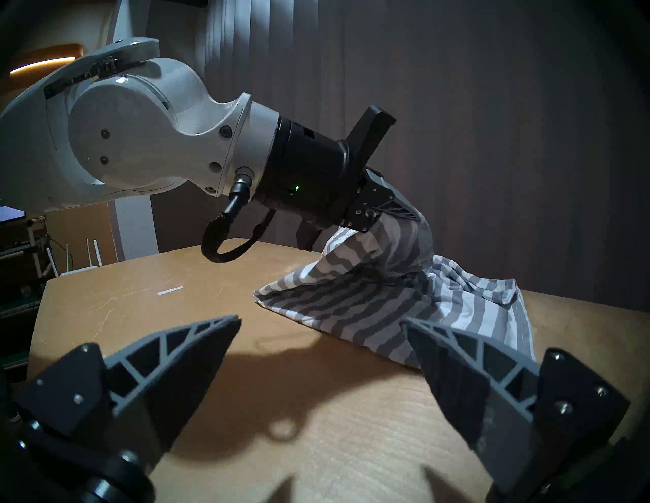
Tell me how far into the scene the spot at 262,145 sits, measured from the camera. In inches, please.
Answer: about 6.5 inches
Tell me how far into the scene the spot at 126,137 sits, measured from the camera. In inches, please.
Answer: about 4.8 inches
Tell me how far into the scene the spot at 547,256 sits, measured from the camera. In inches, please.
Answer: about 27.6 inches
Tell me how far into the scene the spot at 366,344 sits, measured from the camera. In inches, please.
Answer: about 10.3 inches
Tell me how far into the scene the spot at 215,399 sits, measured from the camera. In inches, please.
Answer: about 7.6 inches
